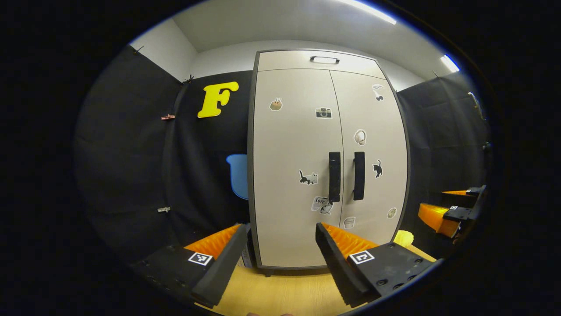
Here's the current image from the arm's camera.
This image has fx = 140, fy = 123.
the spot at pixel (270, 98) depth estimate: 393 millimetres
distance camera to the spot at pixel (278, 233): 378 millimetres
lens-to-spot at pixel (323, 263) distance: 361 millimetres
